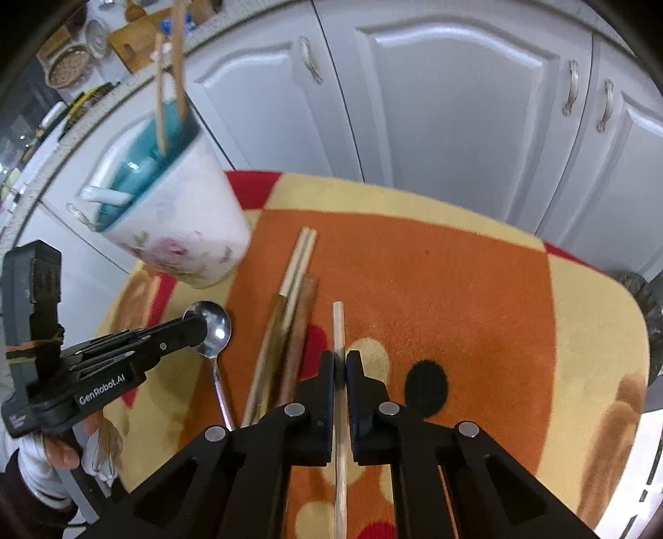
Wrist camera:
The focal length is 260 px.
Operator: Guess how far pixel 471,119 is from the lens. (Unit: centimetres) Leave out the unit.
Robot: 31.5
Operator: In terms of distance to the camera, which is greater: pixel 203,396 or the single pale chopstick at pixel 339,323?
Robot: pixel 203,396
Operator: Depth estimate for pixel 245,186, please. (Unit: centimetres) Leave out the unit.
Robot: 27.6
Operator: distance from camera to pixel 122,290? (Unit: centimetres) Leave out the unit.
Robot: 26.9
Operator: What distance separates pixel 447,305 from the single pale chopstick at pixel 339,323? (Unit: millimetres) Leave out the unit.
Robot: 74
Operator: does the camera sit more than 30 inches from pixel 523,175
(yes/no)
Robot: no
